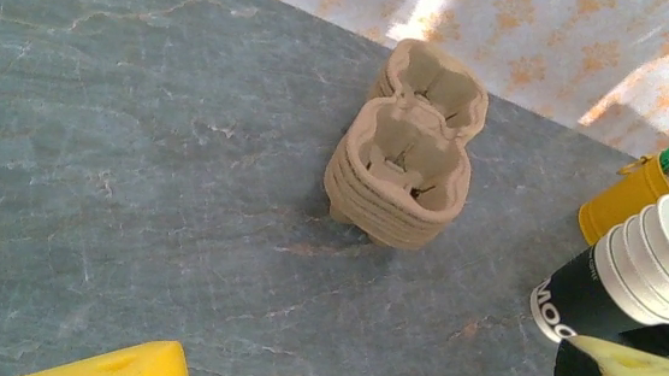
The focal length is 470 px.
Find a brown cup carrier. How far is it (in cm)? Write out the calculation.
Pixel: (398, 168)
Edge pixels: (357, 117), (469, 181)
Span in pixels = √((469 - 357)² + (181 - 117)²) = 129 px
Real span ≈ 10.6 cm
Depth = focal length × real span / span in pixels = 470 × 10.6 / 129 = 38.6 cm
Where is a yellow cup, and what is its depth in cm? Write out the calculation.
Pixel: (645, 183)
Edge pixels: (580, 224), (662, 171)
Span in pixels = √((662 - 580)² + (224 - 171)²) = 98 px
Real span ≈ 11.1 cm
Depth = focal length × real span / span in pixels = 470 × 11.1 / 98 = 53.2 cm
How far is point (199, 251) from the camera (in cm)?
35.0
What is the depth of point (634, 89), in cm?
66.7
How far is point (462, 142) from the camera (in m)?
0.425
